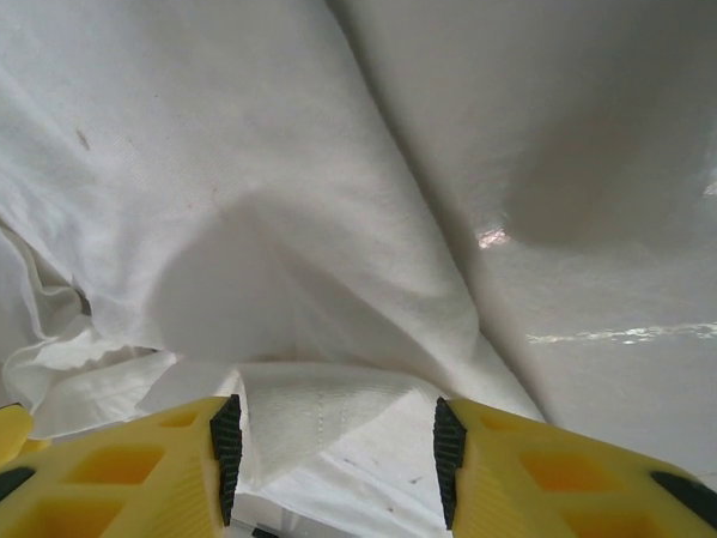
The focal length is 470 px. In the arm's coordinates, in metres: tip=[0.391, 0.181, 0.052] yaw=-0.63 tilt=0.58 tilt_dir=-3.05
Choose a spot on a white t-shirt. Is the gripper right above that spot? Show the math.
White t-shirt: pixel (323, 412)
Going straight down, the gripper lands at: (396, 302)
Gap right in the image ≈ -0.013 m
Gap up in the image ≈ -0.049 m
Image right, in the arm's axes = (cos(yaw), sin(yaw)) = (cos(-0.63), sin(-0.63)) = (0.808, -0.589)
Image up, in the arm's axes = (-sin(yaw), cos(yaw)) = (0.589, 0.808)
Move = gap right × image right + gap up × image up = -0.013 × (0.808, -0.589) + (-0.049) × (0.589, 0.808) = (-0.039, -0.032) m
New position = tip + move = (0.391, 0.181) + (-0.039, -0.032) = (0.352, 0.149) m
Length of the move = √((-0.039)² + (-0.032)²) = 0.050 m
Lined up (within 0.02 m)? 0.050 ≥ 0.02, so no
